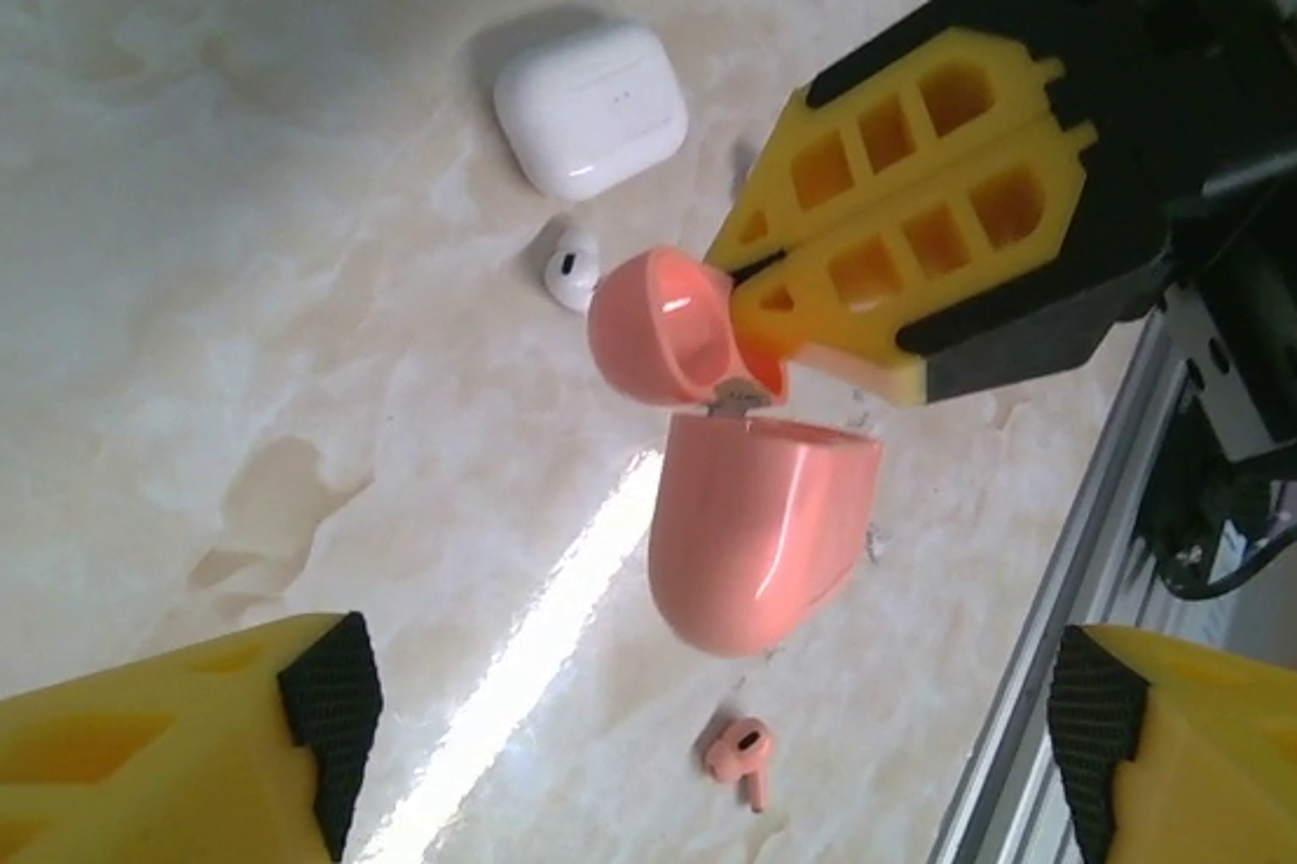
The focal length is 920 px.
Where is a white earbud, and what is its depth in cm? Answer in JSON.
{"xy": [574, 263], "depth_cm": 26.3}
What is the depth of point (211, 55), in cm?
21.8
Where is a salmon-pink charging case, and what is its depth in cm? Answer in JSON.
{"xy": [766, 497], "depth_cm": 11.0}
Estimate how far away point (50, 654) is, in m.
0.189
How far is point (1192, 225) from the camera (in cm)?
12.7
